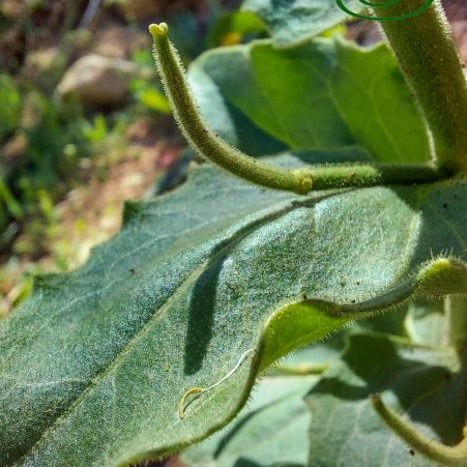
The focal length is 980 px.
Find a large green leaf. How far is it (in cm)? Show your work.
Location: (316, 96)
Edge pixels: (190, 69), (424, 123)
Size in pixels = sqrt((424 - 190)^2 + (123 - 69)^2) = 240 px
Real size: about 5.0 cm
Distance = focal length * real size / size in pixels = 980 * 5.0 / 240 = 20.4 cm
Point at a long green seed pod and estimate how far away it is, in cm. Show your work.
Location: (255, 166)
Edge pixels: (166, 91), (441, 178)
Size in pixels = sqrt((441 - 166)^2 + (178 - 91)^2) = 288 px
Real size: about 4.2 cm
Distance = focal length * real size / size in pixels = 980 * 4.2 / 288 = 14.3 cm
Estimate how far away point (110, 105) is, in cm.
59.6
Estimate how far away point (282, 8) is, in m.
0.188
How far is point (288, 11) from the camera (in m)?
0.187
